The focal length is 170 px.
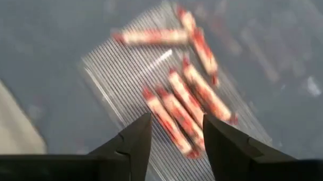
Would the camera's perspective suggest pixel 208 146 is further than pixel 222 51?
No

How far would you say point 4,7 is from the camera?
19.5cm

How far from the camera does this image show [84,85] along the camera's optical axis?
18.8 cm

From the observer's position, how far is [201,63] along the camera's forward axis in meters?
0.178

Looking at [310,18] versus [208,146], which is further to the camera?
[310,18]

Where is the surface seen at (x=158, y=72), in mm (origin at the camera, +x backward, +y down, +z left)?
(-185, -19, 3)

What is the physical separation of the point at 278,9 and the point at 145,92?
0.168 metres

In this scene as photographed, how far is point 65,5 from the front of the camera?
0.192m

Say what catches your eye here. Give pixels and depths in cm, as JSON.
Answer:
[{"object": "pink-red sticks", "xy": [189, 101], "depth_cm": 17.4}]

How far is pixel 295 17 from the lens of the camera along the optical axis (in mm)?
183

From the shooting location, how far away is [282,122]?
178 millimetres

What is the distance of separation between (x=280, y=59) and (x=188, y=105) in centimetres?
11.1

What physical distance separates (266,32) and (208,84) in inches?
3.33

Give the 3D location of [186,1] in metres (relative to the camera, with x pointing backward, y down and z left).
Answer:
(-0.188, -0.097, -0.027)

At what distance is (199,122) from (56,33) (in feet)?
0.597

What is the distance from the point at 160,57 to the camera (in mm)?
185

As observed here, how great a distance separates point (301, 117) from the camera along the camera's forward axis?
0.178 metres
